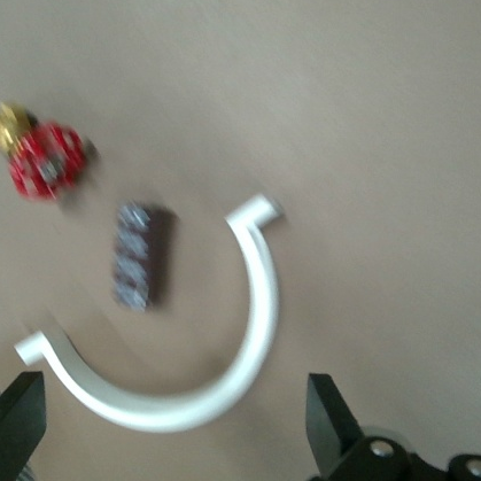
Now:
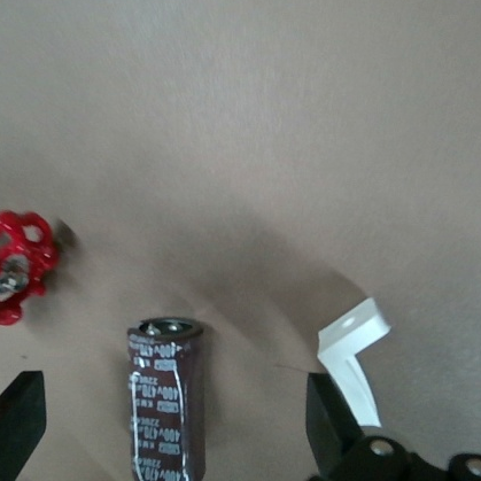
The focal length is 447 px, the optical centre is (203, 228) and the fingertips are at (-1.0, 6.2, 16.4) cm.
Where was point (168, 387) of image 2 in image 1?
[141, 242]
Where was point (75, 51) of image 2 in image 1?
[107, 29]
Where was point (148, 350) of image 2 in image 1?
[131, 217]
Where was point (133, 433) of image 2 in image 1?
[117, 269]
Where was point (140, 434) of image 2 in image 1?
[120, 267]
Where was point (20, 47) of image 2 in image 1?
[73, 24]
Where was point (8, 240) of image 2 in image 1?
[53, 141]
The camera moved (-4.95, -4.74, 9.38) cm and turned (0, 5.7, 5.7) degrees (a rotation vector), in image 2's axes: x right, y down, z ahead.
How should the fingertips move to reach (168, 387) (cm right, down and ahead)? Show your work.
Same point in image 1: (141, 242)
Lens distortion: small
Without the rotation = (141, 242) rotated by (0, -5.7, -5.7) degrees = (97, 251)
Shift in y = 251 - 387 = -136 px
Pixels from centre = 251 - 228 = 23 px
Depth = (focal length × move down - pixels from centre × move ahead) / shift = (447 × (-4.74) - 23 × 9.38) / (-136) = (-2118.78 - 215.74) / (-136) = -2334.52 / (-136) = 17.2 cm
Right of the camera = (x - centre x) × depth / focal length = (168 - 203) × 17.2 / 447 = -1.3 cm
Down from the camera = (y - centre y) × depth / focal length = (387 - 228) × 17.2 / 447 = 6.1 cm
Offset = (right, down, depth) - fingertips = (-1.3, 6.1, 17.2) - (-1.0, 6.2, 16.4) = (-0.3, -0.1, 0.8) cm
Between the fingers? maybe
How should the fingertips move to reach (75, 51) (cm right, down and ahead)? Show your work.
Same point in image 1: (107, 29)
Lens distortion: small
Without the rotation = (107, 29) rotated by (0, -5.7, -5.7) degrees = (39, 36)
Shift in x = 39 - 75 = -36 px
Pixels from centre = 39 - 203 = -164 px
Depth = (focal length × move right - pixels from centre × move ahead) / shift = (447 × (-4.95) - (-164) × 9.38) / (-36) = (-2212.65 - (-1538.32)) / (-36) = -674.33 / (-36) = 18.7 cm
Right of the camera ≈ -5.4 cm
Down from the camera ≈ -7.5 cm
Offset = (right, down, depth) - fingertips = (-5.4, -7.5, 18.7) - (-1.0, 6.2, 16.4) = (-4.4, -13.7, 2.3) cm
Between the fingers? no
